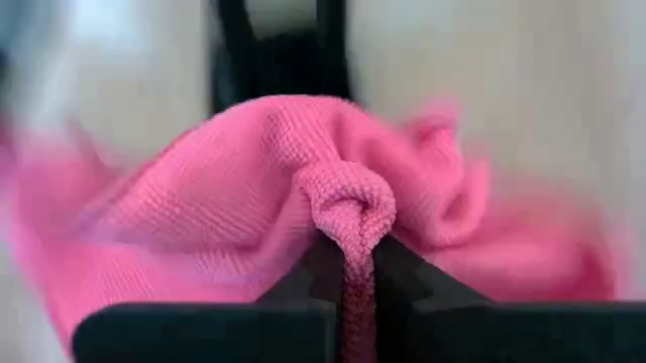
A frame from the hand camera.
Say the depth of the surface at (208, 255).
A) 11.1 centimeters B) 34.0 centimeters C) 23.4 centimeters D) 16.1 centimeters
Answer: A)
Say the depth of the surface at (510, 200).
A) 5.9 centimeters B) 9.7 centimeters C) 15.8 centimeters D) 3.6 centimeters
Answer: C)
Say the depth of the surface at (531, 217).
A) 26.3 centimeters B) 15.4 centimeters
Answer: B)
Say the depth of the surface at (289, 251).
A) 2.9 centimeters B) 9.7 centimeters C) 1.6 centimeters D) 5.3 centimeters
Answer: B)
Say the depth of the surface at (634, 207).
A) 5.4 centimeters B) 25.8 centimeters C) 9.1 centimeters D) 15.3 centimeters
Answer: D)
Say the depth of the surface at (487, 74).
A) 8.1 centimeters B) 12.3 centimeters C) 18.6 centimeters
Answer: C)
